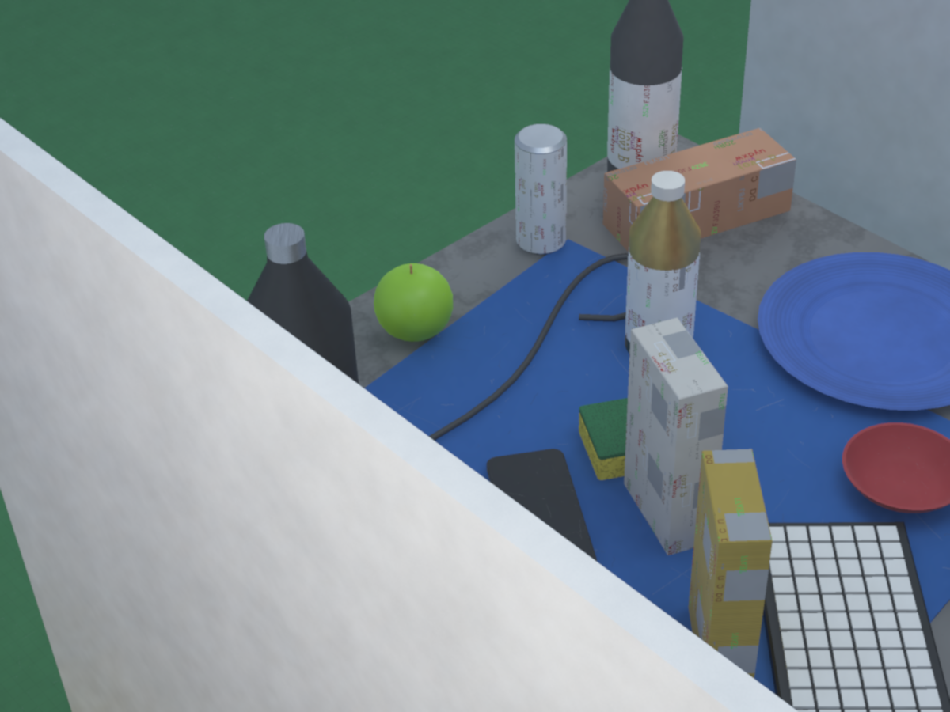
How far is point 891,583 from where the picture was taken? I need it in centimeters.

128

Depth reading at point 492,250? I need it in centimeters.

168

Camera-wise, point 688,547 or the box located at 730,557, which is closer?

box located at 730,557

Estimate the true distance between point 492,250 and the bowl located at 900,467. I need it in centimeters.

50

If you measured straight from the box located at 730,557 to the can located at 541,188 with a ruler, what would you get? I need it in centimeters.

60

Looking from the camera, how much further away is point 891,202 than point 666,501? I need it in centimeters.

56

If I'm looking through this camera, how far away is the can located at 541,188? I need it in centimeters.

161

